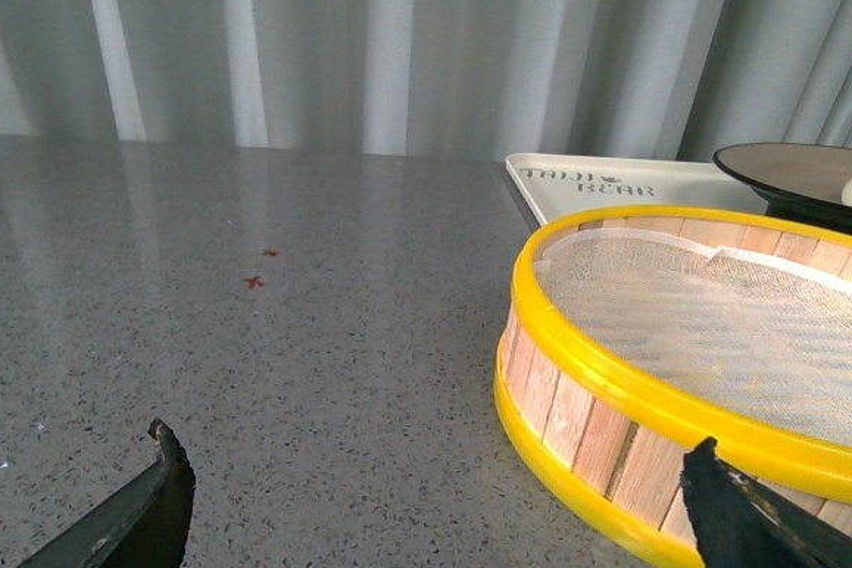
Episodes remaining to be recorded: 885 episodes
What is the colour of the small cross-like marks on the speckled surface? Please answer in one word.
Red

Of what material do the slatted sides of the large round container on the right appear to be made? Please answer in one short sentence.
The slatted sides appear to be made of wood or bamboo.

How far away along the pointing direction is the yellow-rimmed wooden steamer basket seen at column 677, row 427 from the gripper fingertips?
68 mm

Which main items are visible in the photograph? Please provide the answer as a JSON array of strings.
["round steamer basket", "tray with lettering", "dark-rimmed round object", "speckled tabletop", "curtain", "gripper fingers"]

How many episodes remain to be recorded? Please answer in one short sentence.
There are 885 episodes remaining to be recorded.

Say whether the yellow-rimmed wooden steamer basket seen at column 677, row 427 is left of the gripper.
no

